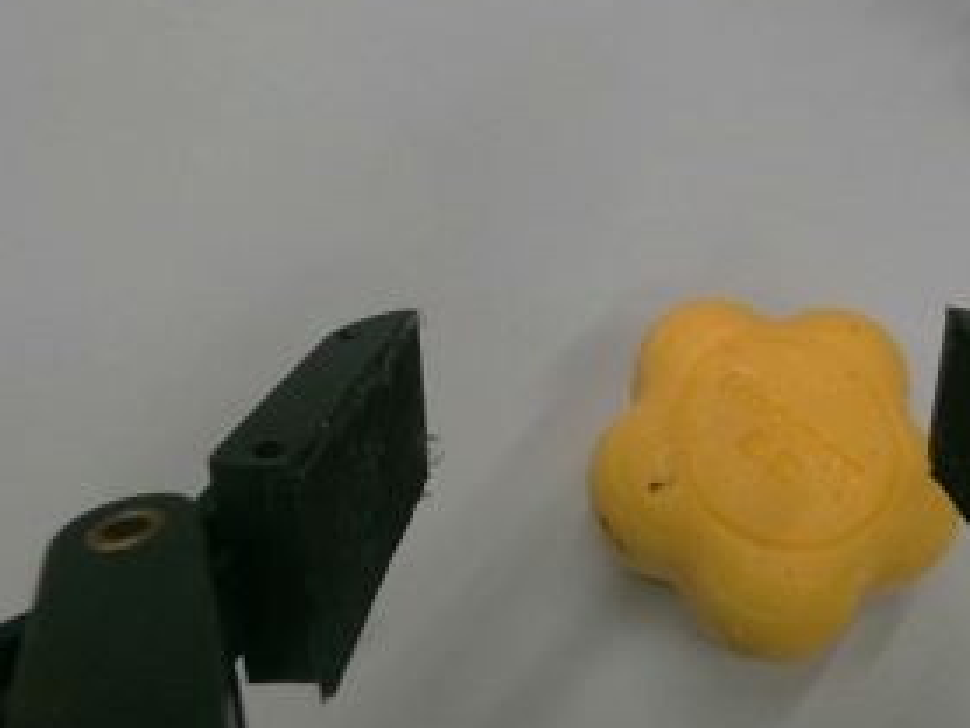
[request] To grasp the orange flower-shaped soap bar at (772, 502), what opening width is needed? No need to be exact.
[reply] About 6 cm.
